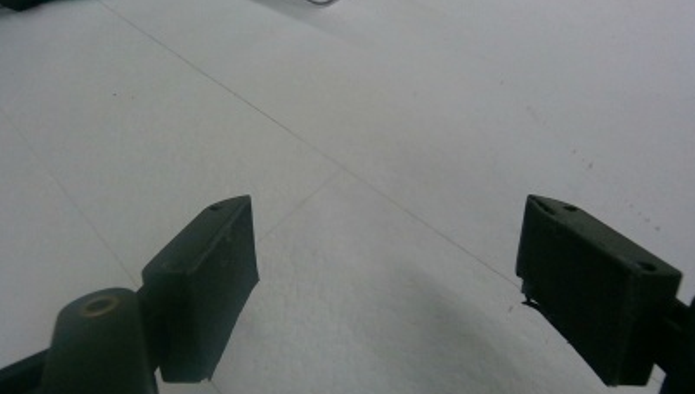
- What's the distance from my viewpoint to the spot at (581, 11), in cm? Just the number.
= 23.3
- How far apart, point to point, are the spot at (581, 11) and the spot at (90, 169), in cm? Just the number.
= 29.3
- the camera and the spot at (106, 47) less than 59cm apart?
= yes
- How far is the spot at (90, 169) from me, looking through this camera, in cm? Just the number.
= 18.0
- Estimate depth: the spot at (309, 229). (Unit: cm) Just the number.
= 15.3
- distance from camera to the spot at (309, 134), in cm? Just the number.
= 18.4
